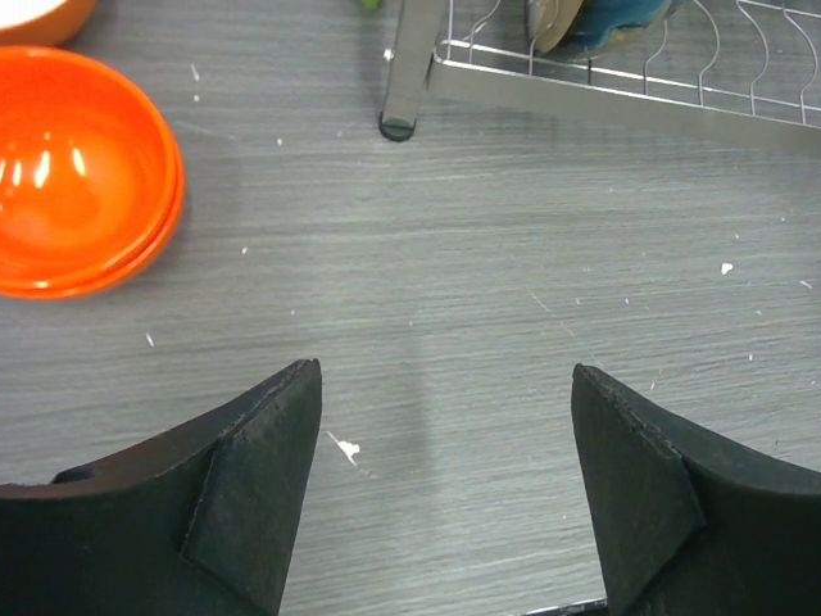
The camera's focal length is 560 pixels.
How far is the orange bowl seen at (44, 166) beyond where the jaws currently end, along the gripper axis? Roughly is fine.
138 mm.

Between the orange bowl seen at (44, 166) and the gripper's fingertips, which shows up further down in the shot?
The gripper's fingertips.

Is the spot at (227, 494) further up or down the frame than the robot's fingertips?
Down.

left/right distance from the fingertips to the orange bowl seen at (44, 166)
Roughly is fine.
Left: 193 mm.

